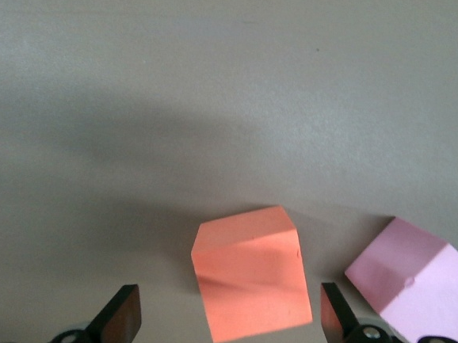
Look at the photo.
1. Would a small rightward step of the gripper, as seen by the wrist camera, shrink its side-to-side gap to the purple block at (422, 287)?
yes
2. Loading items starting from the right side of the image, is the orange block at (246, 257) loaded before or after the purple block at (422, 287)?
after
